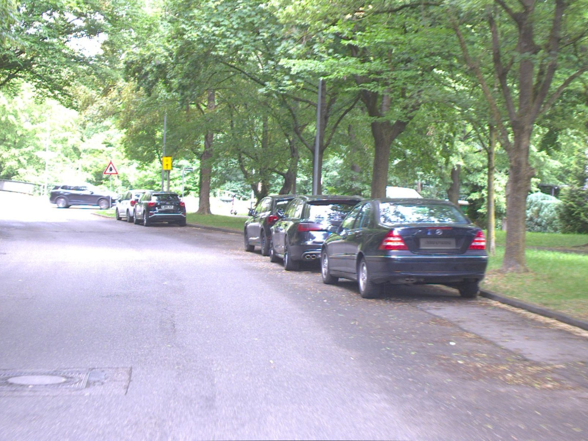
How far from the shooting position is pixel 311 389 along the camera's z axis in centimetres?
975

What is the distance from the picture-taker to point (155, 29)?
5077cm

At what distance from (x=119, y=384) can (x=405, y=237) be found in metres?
7.82

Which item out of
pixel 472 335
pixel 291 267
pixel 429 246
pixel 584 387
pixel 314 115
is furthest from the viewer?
pixel 314 115

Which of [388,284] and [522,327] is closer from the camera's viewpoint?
[522,327]

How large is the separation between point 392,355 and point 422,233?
5.36 m

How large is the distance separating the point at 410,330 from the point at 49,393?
218 inches

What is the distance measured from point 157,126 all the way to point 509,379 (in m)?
50.9

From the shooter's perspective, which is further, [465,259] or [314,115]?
[314,115]

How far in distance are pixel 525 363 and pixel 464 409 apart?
278cm

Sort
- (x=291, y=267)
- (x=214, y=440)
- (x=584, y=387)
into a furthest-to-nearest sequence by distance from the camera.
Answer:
(x=291, y=267) → (x=584, y=387) → (x=214, y=440)

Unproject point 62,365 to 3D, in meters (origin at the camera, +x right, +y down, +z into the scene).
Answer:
(-2.01, 1.25, 10.93)

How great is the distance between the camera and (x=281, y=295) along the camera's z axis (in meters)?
18.6

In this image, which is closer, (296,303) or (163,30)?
(296,303)

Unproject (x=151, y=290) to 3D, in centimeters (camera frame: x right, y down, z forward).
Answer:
(-219, 107, 1935)

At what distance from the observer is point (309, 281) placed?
2137 centimetres

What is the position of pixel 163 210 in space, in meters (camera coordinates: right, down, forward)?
(-5.60, -0.45, 54.04)

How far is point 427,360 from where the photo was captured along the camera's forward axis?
1142 cm

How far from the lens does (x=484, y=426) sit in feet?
27.3

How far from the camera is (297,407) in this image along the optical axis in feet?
29.4

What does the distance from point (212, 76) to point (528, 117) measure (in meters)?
30.8

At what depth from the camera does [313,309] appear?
1634 cm

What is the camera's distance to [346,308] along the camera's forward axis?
16.7 metres
